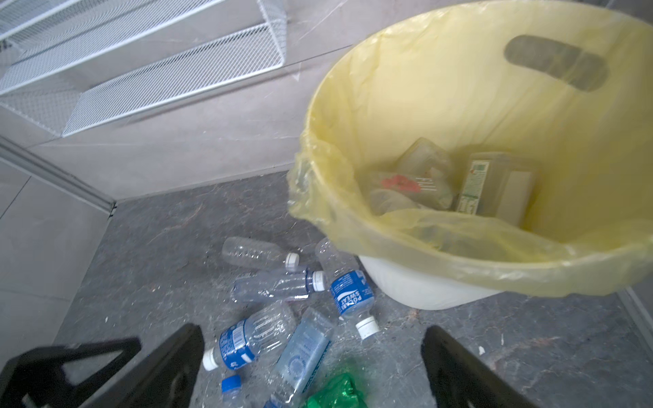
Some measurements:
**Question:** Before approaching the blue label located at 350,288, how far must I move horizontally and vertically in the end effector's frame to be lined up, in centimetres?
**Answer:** It's 6.3 cm right and 18.5 cm down in the gripper's frame.

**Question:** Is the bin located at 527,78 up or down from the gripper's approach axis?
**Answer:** To aim directly at the bin located at 527,78, the end effector must shift, in its own frame, up.

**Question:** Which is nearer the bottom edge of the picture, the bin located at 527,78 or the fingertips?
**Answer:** The fingertips are nearer the bottom of the picture than the bin located at 527,78.

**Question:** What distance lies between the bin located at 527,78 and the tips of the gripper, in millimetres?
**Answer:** The bin located at 527,78 is 329 mm away.

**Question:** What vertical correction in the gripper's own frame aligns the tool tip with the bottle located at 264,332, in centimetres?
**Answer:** The gripper's vertical error to the bottle located at 264,332, expressed in its own frame, is 30.6 cm down.

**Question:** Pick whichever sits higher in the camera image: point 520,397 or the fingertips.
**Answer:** In the camera image, the fingertips appear higher than point 520,397.

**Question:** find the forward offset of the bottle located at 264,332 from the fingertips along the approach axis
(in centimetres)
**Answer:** About 22.2 cm along the axis.

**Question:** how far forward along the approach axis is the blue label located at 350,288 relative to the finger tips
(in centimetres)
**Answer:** 20.5 cm more.

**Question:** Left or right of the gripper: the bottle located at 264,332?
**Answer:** I'd say left.

